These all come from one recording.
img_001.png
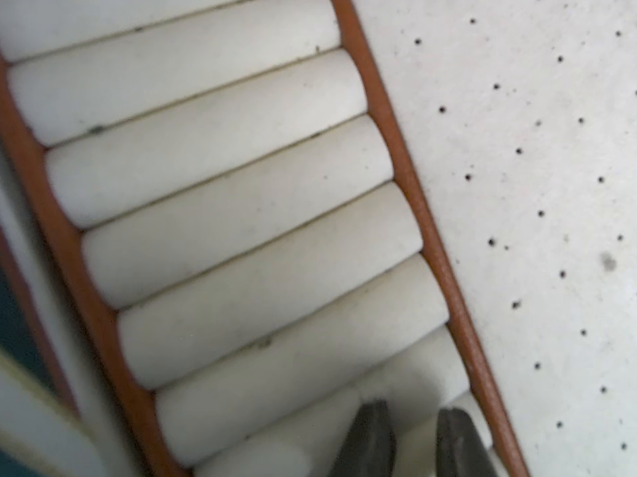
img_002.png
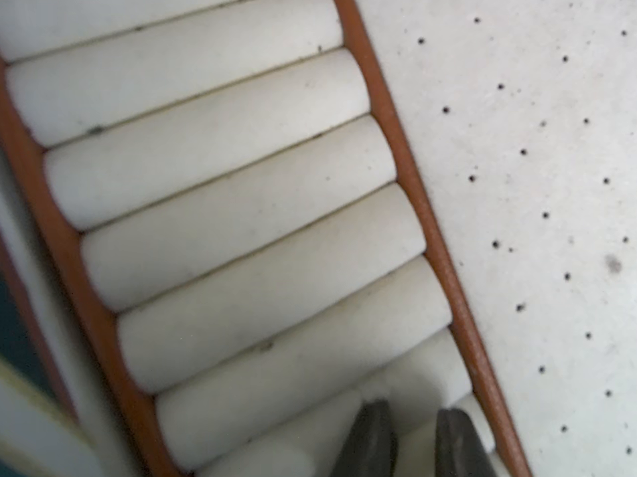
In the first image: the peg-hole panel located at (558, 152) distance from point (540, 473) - 3 inches
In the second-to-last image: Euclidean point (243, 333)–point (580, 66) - 4 inches
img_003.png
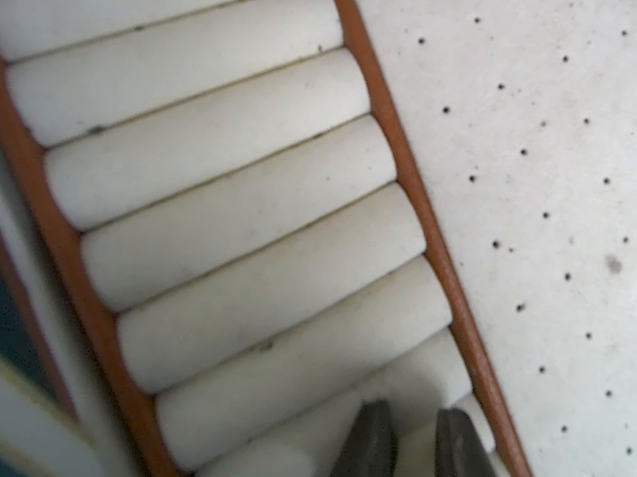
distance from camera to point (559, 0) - 3 inches
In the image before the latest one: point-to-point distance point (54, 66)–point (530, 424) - 4 inches
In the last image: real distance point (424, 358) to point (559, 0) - 3 inches
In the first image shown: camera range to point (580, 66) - 4 inches
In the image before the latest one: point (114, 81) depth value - 3 inches
